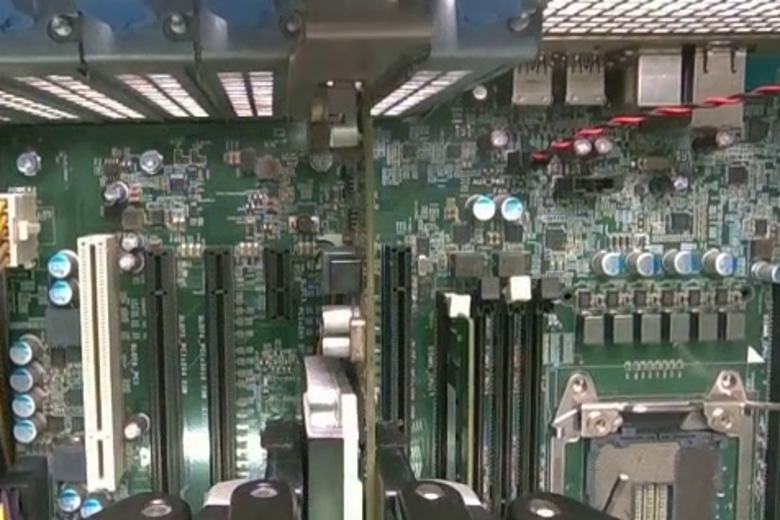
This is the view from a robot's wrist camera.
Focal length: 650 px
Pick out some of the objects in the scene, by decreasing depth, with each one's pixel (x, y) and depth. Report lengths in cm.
black expansion slot: [166, 425], 22.7 cm
blue silver capacitor: [716, 263], 22.3 cm
blue silver capacitor: [510, 207], 22.3 cm
blue silver capacitor: [69, 501], 22.2 cm
black expansion slot: [218, 261], 22.2 cm
black expansion slot: [397, 261], 22.1 cm
black expansion slot: [277, 261], 22.0 cm
blue silver capacitor: [27, 348], 21.8 cm
blue silver capacitor: [63, 294], 21.8 cm
blue silver capacitor: [63, 264], 21.7 cm
white expansion slot: [97, 255], 21.1 cm

